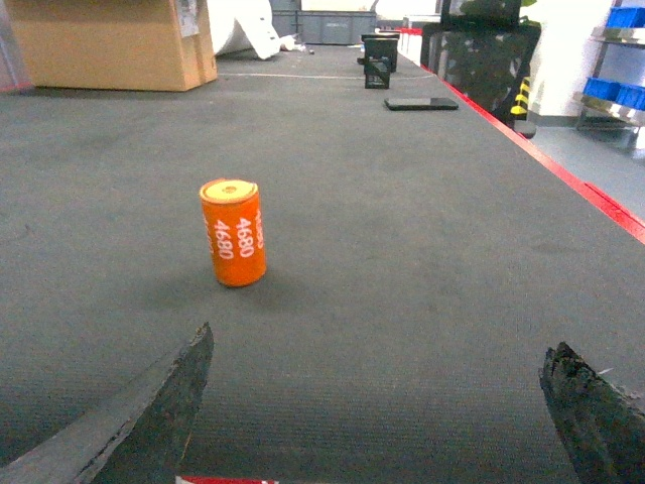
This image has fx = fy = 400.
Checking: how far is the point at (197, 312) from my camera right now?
about 319 mm

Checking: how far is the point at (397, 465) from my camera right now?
about 235 mm

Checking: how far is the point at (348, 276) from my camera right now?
about 362 mm

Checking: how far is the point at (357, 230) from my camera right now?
about 437 mm

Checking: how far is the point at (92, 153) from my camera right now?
about 655 mm

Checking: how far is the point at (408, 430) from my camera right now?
about 246 mm

